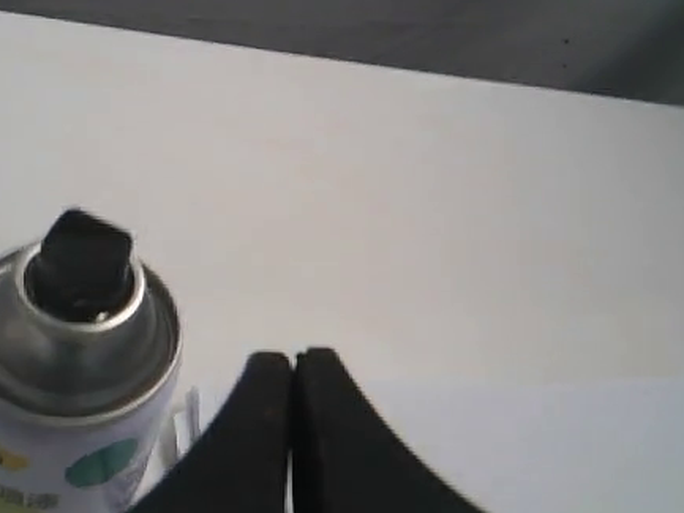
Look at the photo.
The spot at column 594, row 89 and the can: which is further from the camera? the spot at column 594, row 89
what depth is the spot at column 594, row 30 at 102.0 cm
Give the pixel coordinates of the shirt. This photo doesn't show any shirt.
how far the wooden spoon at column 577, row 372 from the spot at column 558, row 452 I don't see any wooden spoon in this image.
